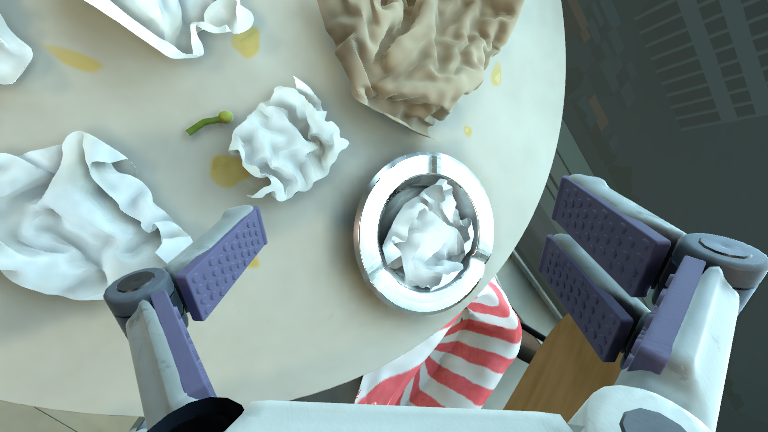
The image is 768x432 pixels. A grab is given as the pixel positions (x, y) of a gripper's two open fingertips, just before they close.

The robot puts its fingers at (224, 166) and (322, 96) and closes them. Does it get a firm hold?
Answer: Yes

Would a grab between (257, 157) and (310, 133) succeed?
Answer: No

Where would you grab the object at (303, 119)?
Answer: [[224, 112], [341, 177]]

